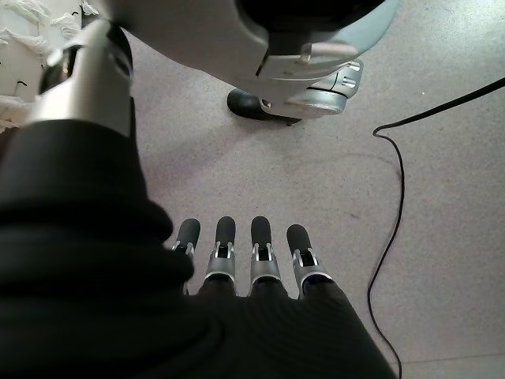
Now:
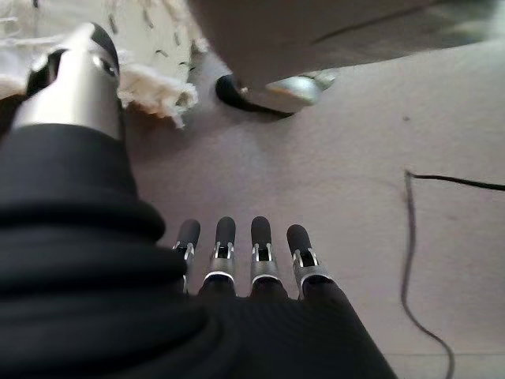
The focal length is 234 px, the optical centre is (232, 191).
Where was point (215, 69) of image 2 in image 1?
hidden
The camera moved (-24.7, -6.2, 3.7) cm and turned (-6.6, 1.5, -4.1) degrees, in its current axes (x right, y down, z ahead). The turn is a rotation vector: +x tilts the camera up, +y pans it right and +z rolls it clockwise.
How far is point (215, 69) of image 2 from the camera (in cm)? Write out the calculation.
Match in image 1: hidden, so can't triangulate
Depth ≈ 54.5 cm
